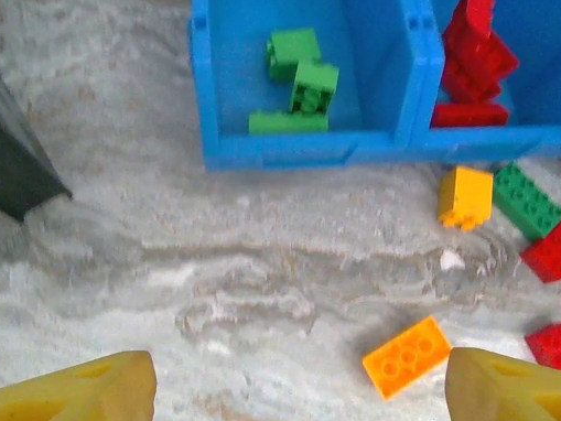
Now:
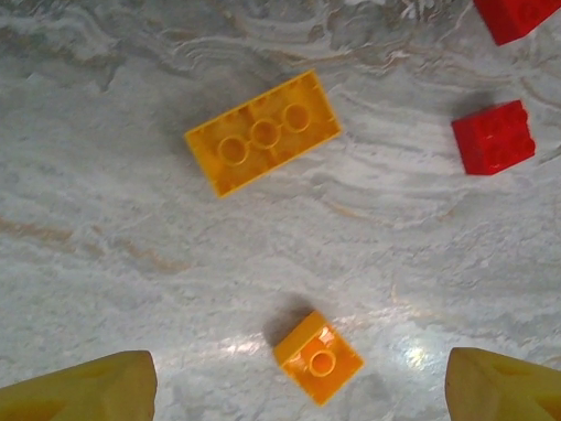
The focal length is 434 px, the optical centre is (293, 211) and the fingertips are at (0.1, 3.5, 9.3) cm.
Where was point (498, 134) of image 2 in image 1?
[559, 346]
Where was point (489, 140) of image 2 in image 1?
[554, 350]
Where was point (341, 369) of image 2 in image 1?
out of view
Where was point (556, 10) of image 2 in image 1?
out of view
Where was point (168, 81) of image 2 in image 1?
[343, 325]
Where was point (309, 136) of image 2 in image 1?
[434, 356]
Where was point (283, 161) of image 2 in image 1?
[421, 373]
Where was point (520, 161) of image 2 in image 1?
out of view
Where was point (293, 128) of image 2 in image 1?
[424, 352]
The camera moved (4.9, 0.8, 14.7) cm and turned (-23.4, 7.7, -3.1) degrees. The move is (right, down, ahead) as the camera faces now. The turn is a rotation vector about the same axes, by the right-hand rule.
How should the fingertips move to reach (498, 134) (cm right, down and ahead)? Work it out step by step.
Match in image 1: (559, 346)
Lens distortion: small
Without the rotation = (559, 346) rotated by (23.4, -7.7, 3.1) degrees = (473, 173)
Shift in y = 173 - 134 = 39 px
Pixels from centre = 173 - 211 = -38 px
Depth = (focal length * move down - pixels from centre * move ahead) / shift = (434 * 0.8 - (-38) * 14.7) / 39 = (347.2 - (-558.6)) / 39 = 905.8 / 39 = 23.2 cm
Right of the camera = (x - centre x) * depth / focal length = (498 - 293) * 23.2 / 434 = 11.0 cm
Down from the camera = (y - centre y) * depth / focal length = (134 - 211) * 23.2 / 434 = -4.1 cm
Offset = (right, down, depth) - fingertips = (11.0, -4.1, 23.2) - (0.1, 3.5, 9.3) = (10.9, -7.6, 13.9) cm
Between the fingers? no
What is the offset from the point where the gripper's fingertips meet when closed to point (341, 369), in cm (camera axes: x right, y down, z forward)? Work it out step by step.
Match in image 1: out of view, so can't triangulate
Depth ~ 21.3 cm
Right of the camera = (x - centre x) * depth / focal length = (341 - 293) * 21.3 / 434 = 2.4 cm
Down from the camera = (y - centre y) * depth / focal length = (369 - 211) * 21.3 / 434 = 7.8 cm
Offset = (right, down, depth) - fingertips = (2.4, 7.8, 21.3) - (0.1, 3.5, 9.3) = (2.3, 4.3, 12.0) cm
Between the fingers? no
